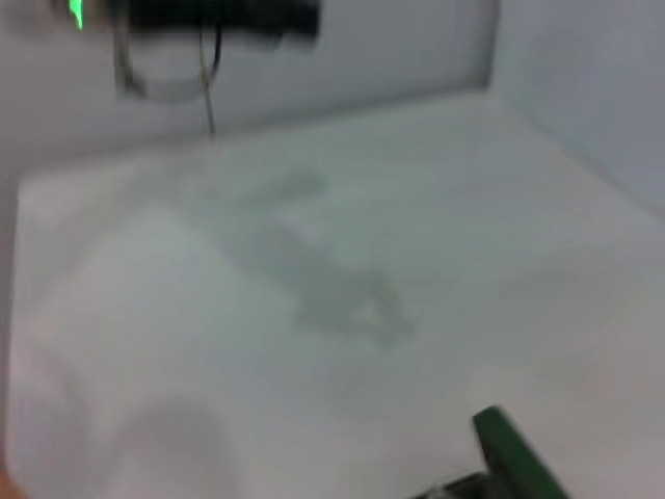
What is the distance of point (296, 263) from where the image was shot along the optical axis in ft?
1.83

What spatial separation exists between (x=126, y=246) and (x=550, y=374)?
0.38 m

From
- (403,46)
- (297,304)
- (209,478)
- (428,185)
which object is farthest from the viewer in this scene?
(403,46)

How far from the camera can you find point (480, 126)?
2.387 feet

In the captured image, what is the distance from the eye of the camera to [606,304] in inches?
19.92

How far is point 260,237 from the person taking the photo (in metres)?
0.59

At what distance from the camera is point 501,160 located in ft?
2.20

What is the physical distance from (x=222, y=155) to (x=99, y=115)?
0.14 metres

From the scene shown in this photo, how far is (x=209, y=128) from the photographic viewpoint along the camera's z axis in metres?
0.74

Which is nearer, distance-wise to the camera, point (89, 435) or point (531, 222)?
point (89, 435)

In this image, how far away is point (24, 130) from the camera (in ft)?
2.19

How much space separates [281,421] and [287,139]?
378 millimetres

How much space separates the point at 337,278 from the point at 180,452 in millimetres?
198

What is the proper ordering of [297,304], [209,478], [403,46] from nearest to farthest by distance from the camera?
[209,478] < [297,304] < [403,46]

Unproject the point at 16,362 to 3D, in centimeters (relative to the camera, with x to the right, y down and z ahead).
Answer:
(-23.6, 8.1, 46.4)

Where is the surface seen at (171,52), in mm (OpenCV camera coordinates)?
(-180, -214, 682)

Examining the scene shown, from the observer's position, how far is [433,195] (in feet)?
2.05

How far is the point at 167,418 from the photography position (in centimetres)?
43.1

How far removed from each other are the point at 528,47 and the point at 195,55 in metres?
0.37

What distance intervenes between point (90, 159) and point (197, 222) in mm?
173

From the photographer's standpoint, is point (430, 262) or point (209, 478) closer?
point (209, 478)

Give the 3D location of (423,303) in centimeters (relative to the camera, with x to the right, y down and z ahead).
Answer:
(6.9, 4.3, 51.4)

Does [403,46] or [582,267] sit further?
[403,46]
